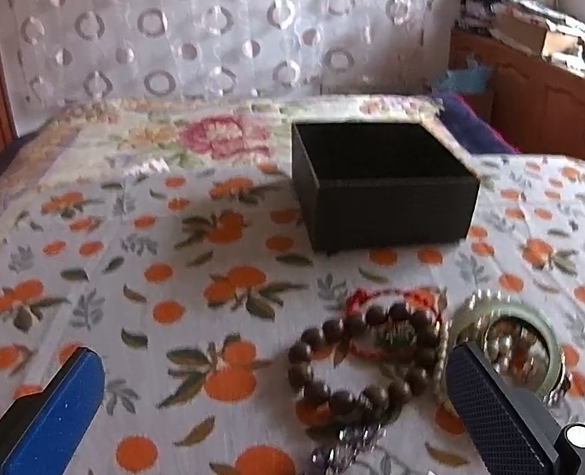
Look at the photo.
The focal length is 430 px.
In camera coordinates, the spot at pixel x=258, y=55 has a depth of 2.022m.
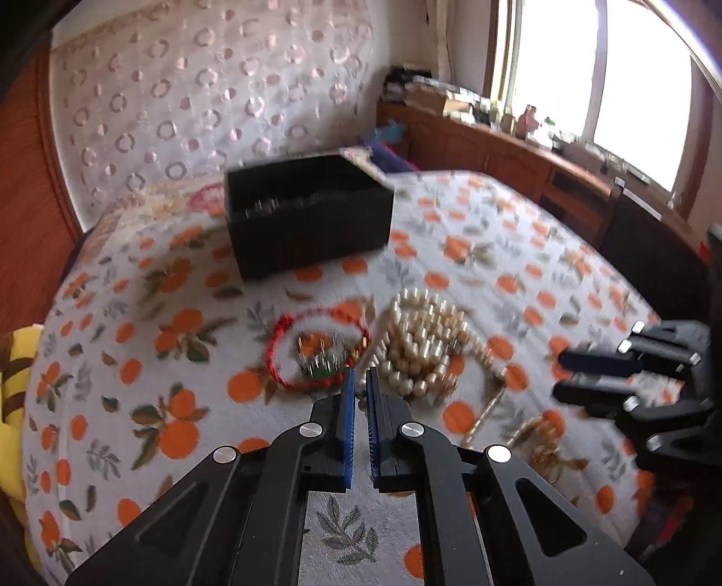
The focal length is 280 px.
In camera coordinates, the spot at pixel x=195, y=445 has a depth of 0.117m.
